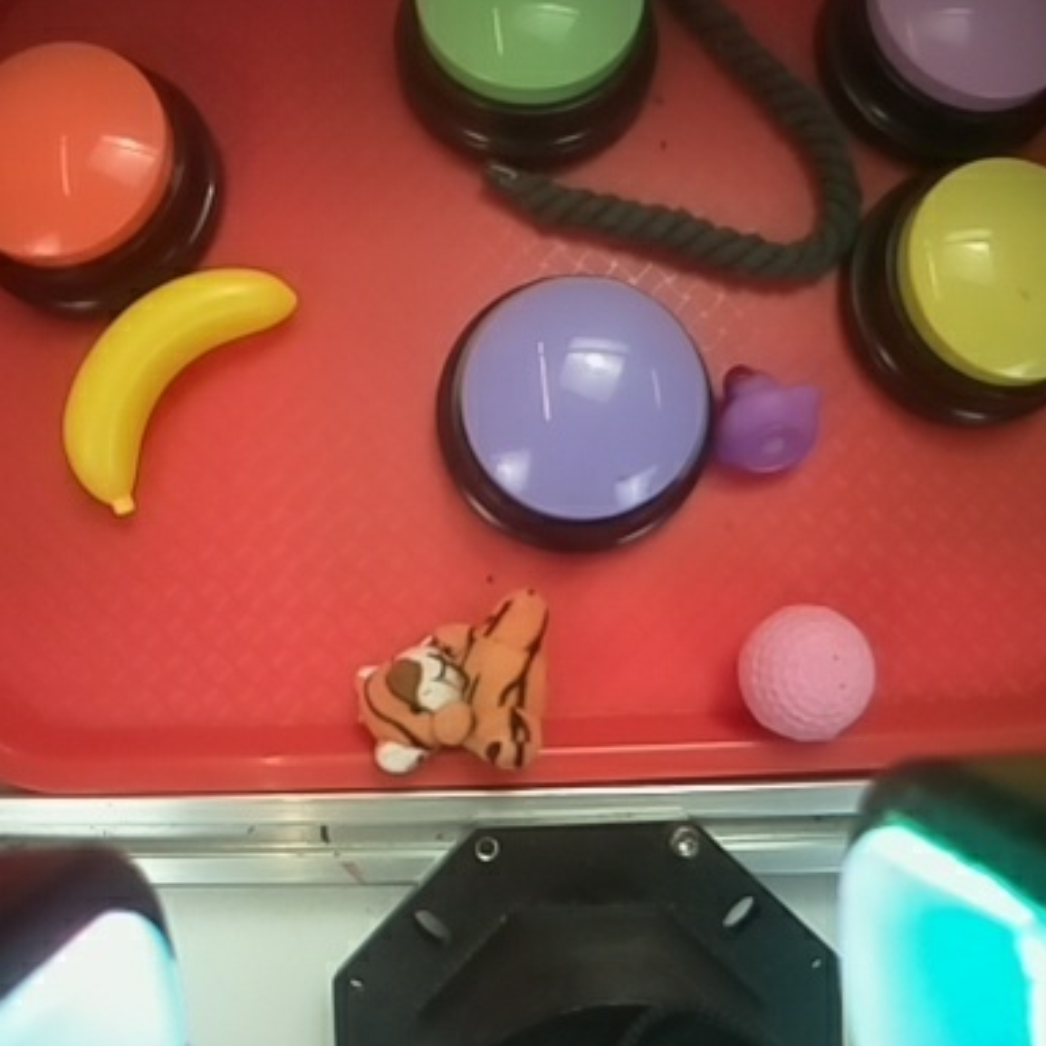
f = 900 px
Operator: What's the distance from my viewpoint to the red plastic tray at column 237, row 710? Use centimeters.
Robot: ~29.9 cm
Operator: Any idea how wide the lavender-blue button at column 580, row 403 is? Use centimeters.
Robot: ~8.4 cm
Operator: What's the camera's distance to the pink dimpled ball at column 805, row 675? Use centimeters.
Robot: ~26.8 cm
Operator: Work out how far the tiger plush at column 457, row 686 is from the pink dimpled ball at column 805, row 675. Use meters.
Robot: ~0.105 m
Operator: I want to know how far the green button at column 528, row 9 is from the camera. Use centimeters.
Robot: ~27.4 cm
